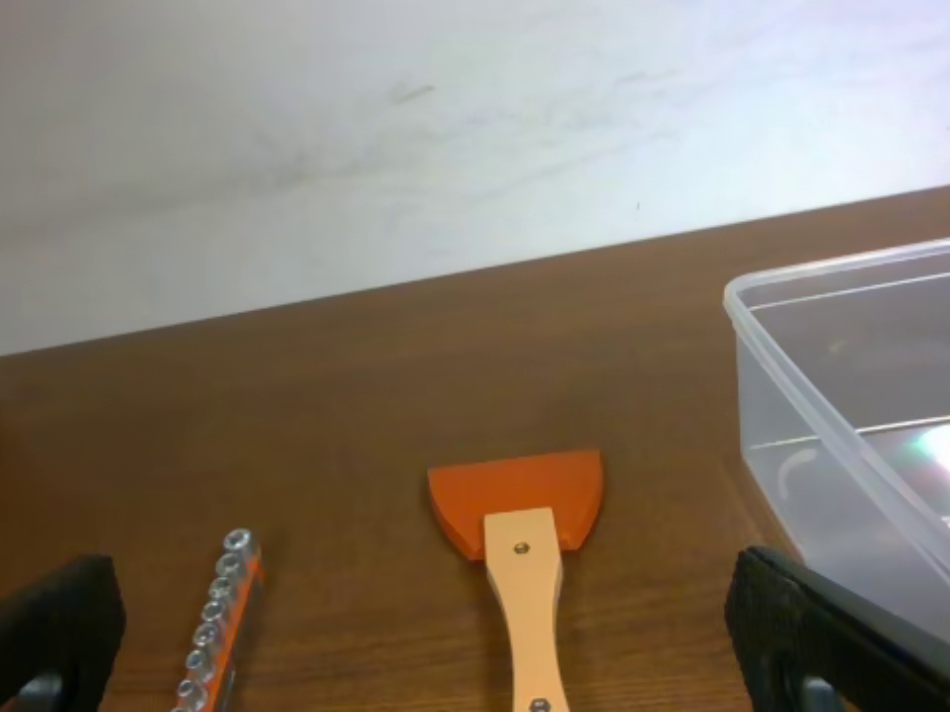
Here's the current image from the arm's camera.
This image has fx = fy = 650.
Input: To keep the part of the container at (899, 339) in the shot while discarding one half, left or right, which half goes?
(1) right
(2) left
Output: (2) left
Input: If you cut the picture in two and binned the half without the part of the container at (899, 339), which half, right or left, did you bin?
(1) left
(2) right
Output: (1) left
